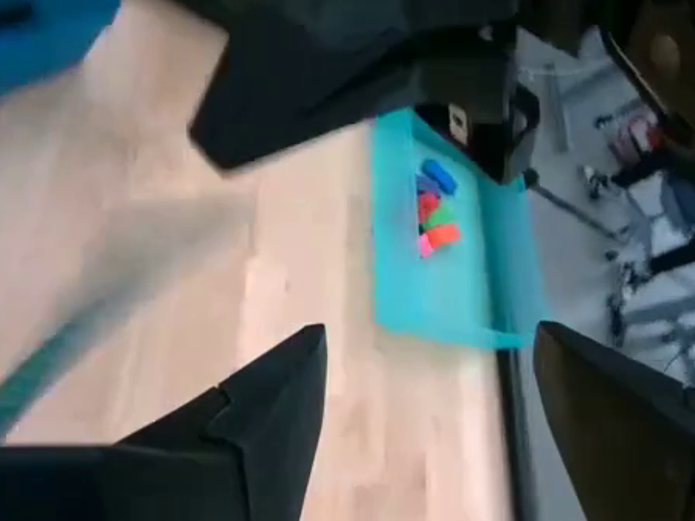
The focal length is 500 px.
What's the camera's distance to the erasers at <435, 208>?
22.2 in
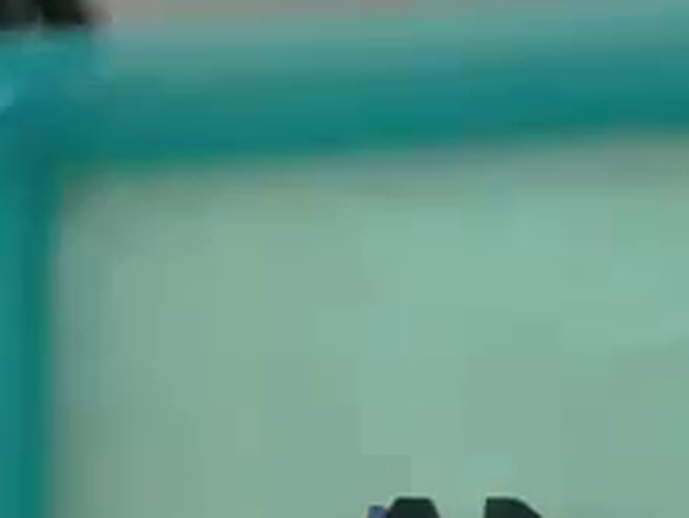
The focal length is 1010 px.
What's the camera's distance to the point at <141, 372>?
11.0 in
